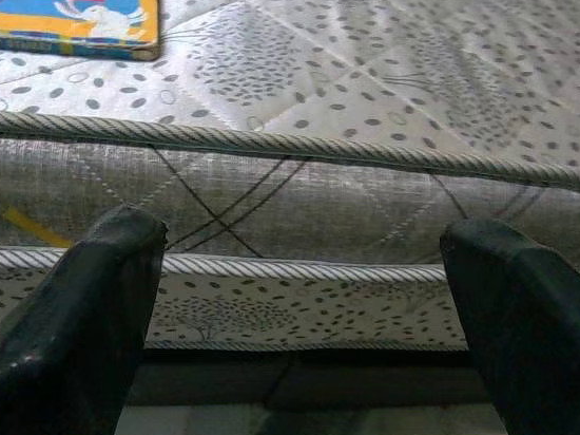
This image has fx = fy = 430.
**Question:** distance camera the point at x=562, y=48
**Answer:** 36.1 cm

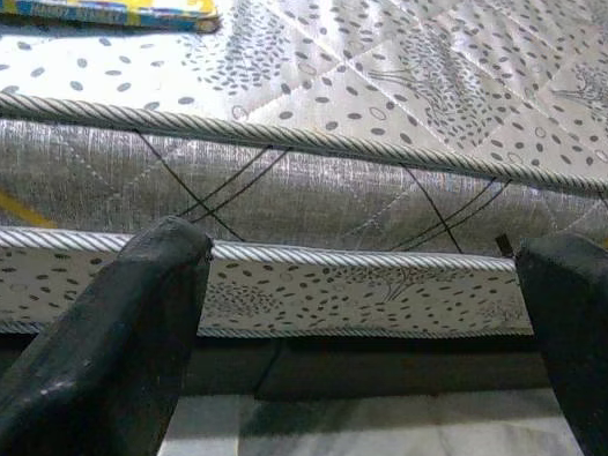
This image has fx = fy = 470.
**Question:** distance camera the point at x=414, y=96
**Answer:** 31.1 cm

